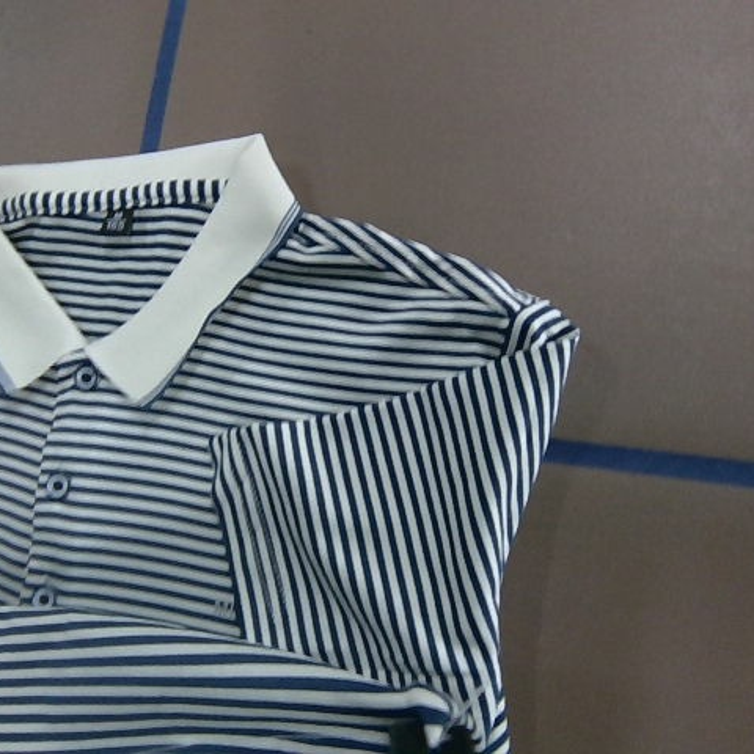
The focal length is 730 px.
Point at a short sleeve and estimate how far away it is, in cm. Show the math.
Position in the image: (371, 517)
Edges: (216, 486), (512, 536)
Size in pixels = sqrt((512 - 216)^2 + (536 - 486)^2) = 300 px
Real size ≈ 12.2 cm
Distance = focal length * real size / size in pixels = 730 * 12.2 / 300 = 29.7 cm
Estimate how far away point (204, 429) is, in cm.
31.8
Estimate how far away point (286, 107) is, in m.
0.345
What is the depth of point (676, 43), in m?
0.312
